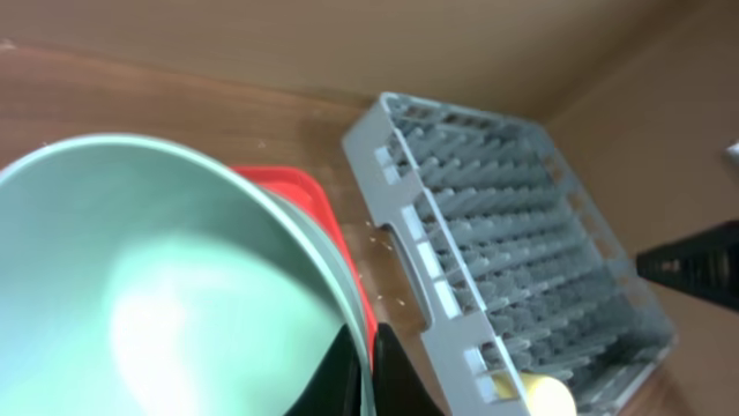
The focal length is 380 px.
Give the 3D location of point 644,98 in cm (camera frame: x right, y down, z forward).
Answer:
(57.0, -22.9, 77.0)

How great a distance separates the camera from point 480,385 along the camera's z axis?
0.42m

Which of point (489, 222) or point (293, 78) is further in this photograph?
point (489, 222)

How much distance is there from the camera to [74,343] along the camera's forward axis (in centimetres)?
12.5

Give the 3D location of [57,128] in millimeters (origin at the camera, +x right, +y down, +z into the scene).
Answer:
(-299, -76, 354)

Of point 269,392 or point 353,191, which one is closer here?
point 269,392

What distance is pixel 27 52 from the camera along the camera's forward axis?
375 millimetres

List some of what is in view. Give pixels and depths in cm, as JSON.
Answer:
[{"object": "bowl", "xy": [151, 288], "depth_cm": 13.5}]

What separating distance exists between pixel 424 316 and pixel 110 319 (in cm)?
41.0

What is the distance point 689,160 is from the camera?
0.72m

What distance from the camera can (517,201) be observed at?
682 millimetres

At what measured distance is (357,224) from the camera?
514 mm

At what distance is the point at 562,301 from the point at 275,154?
549 millimetres

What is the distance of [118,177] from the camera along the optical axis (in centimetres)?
11.8

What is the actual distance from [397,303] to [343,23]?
0.37 metres

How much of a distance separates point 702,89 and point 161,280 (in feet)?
3.08

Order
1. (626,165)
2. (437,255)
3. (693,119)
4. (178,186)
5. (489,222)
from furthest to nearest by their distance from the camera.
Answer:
1. (626,165)
2. (693,119)
3. (489,222)
4. (437,255)
5. (178,186)

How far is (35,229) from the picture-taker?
0.11 meters
